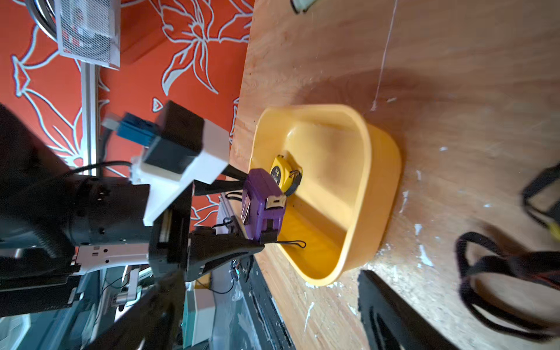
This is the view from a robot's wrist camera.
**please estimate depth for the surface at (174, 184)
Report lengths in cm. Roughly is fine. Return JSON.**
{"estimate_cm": 15}

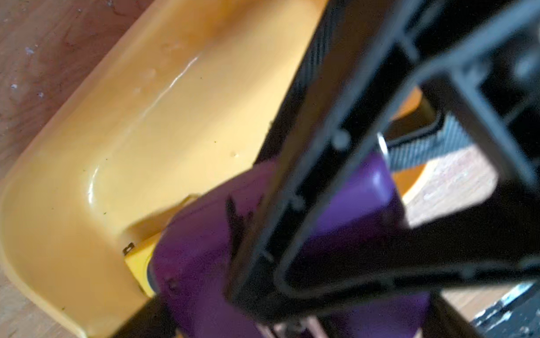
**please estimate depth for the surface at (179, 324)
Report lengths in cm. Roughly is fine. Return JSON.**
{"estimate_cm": 10}

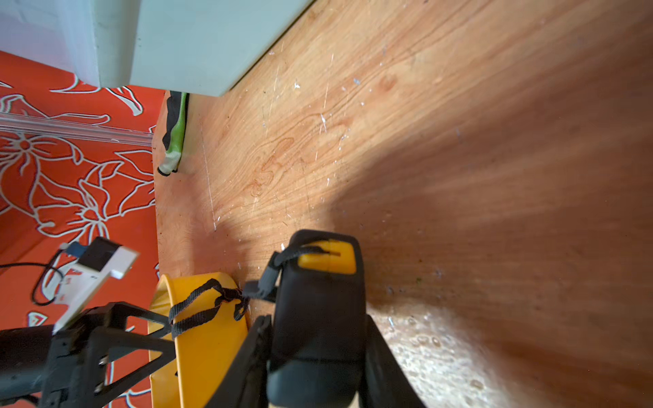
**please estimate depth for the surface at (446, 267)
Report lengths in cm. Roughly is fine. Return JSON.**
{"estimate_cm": 9}

